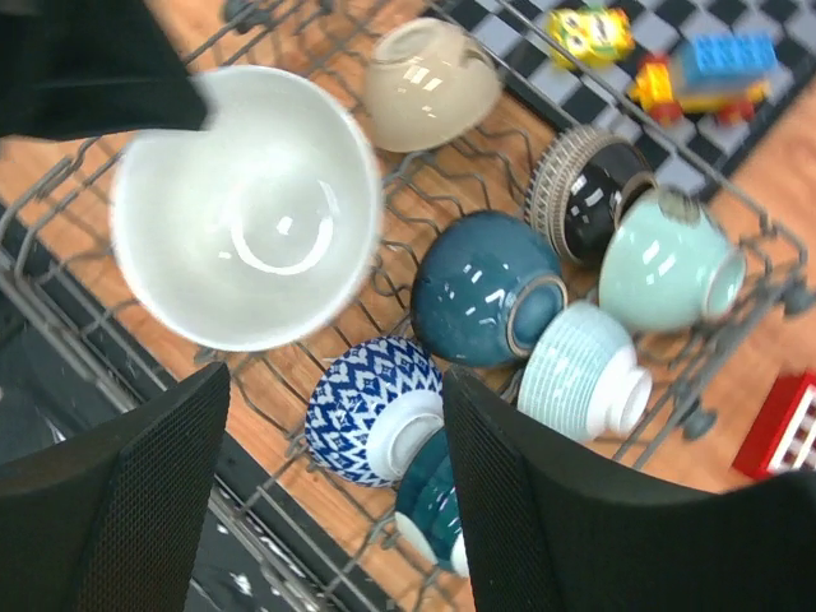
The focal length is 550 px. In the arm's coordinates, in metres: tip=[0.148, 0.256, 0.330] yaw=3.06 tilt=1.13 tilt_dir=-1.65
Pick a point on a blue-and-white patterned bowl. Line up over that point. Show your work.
Blue-and-white patterned bowl: pixel (374, 417)
Where the gripper would land: (347, 419)
Offset right in the image ≈ 0.018 m
Offset up in the image ≈ 0.000 m
Image right, in the arm's axes = (cos(yaw), sin(yaw)) = (cos(3.06), sin(3.06)) = (-0.997, 0.082)
Image up, in the arm's axes = (-sin(yaw), cos(yaw)) = (-0.082, -0.997)
Move = offset right × image right + offset up × image up = 0.018 × (-0.997, 0.082) + 0.000 × (-0.082, -0.997) = (-0.018, 0.001) m
New position = tip + move = (0.148, 0.256) + (-0.018, 0.001) = (0.130, 0.257) m
Length of the move = √((-0.018)² + 0.001²) = 0.018 m
Lined up to begin with (within 0.02 m)? 0.018 < 0.02, so yes
